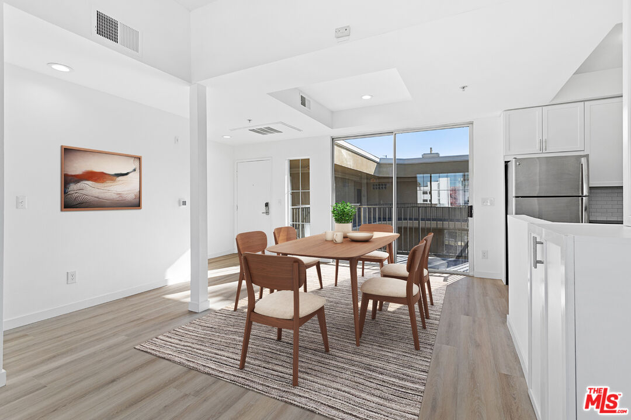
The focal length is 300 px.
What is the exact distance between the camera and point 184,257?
4516 millimetres

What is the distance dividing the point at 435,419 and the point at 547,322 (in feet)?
2.47

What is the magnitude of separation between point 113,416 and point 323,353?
1303mm

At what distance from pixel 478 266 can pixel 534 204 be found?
1239 mm

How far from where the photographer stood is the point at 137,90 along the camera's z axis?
133 inches

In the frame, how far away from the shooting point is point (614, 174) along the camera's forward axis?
360 centimetres

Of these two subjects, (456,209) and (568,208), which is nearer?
(568,208)

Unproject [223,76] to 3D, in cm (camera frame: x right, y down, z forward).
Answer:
(-91, -133, 302)

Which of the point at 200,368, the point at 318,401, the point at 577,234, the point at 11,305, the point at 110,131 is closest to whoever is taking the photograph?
the point at 577,234

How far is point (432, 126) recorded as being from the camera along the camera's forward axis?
193 inches

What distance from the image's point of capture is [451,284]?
4176 millimetres

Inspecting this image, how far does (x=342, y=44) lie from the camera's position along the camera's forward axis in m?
2.41

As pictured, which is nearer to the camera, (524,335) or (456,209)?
(524,335)

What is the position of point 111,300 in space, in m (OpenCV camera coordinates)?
(-2.35, 1.05, 3.51)

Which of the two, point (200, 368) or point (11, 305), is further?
point (11, 305)

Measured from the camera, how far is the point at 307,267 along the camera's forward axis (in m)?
3.15

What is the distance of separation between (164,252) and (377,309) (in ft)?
9.70

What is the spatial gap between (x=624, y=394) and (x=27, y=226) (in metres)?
4.11

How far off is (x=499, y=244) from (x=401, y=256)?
5.13 feet

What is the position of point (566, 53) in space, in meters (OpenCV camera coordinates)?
(2.14, -1.33, 2.59)

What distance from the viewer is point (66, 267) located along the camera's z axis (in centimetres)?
313

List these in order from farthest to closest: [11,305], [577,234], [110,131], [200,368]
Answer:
[110,131] > [11,305] > [200,368] > [577,234]

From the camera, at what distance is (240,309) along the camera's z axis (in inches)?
125
